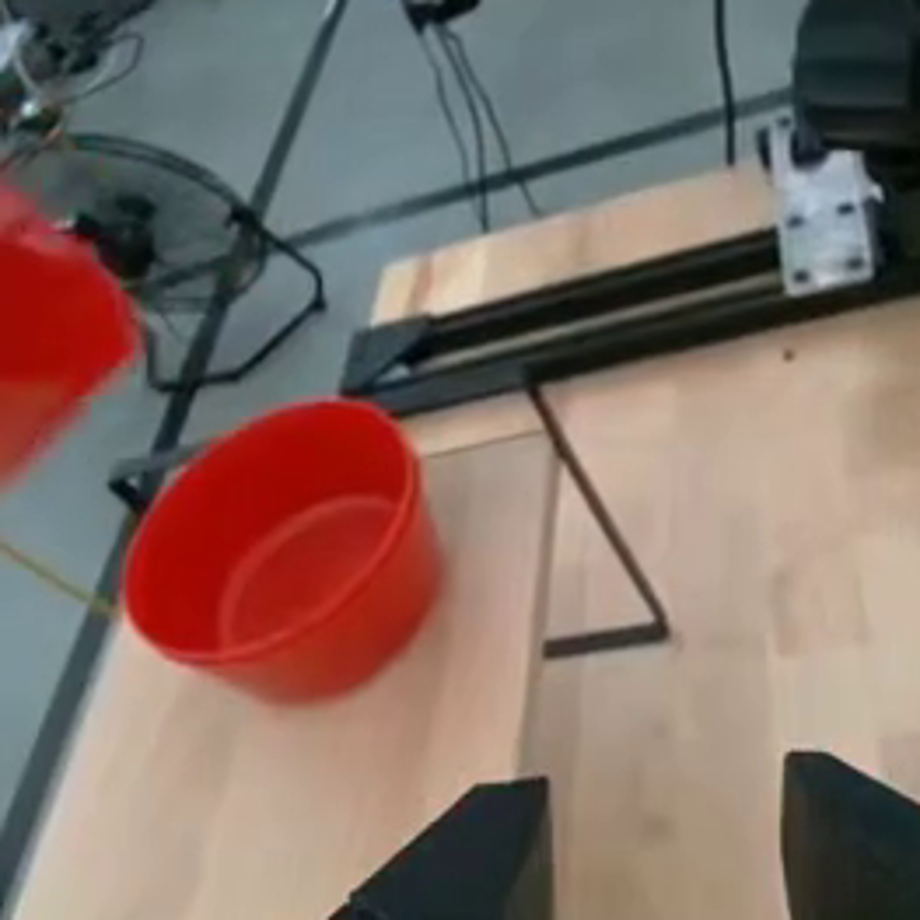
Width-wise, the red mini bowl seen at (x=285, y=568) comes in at 11 cm.
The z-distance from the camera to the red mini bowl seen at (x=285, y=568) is 44 cm.
